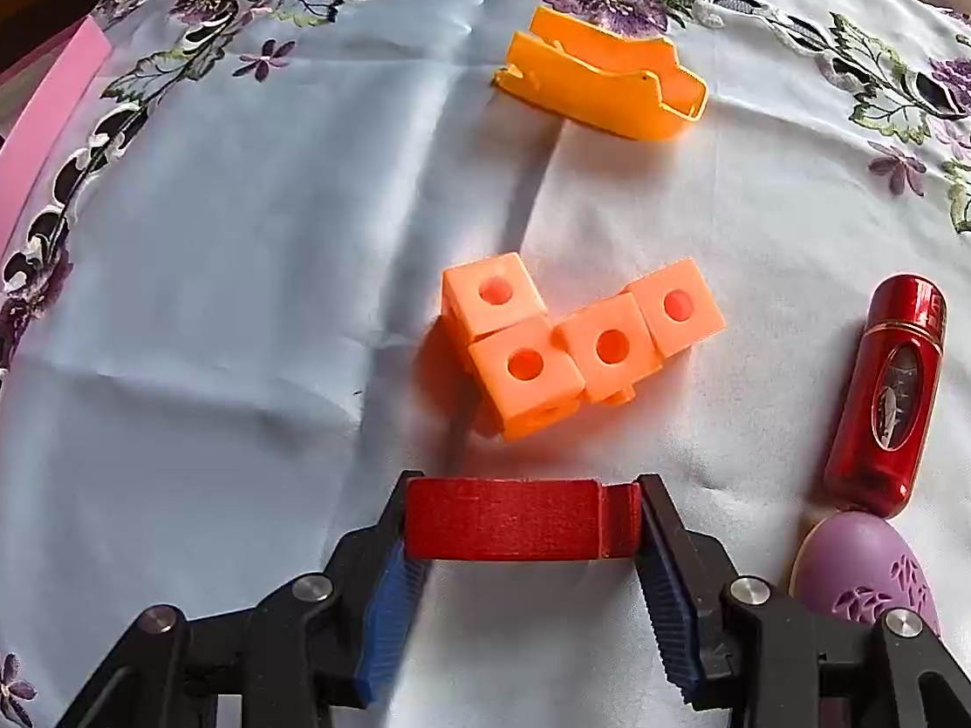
> Along the image's horizontal, which way should someone push the red plastic block at 456,518 to move it toward the red cylinder at 878,443, right or left?
Options: left | right
right
> Say someone nudges the red cylinder at 878,443 straight toward the middle of the picture. Would it slide left or right?
Options: left | right
left
